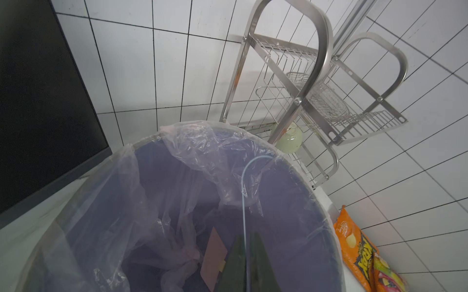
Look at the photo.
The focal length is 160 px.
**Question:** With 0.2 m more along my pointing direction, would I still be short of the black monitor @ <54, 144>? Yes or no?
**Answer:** No.

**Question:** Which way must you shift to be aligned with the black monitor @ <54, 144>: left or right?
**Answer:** Left.

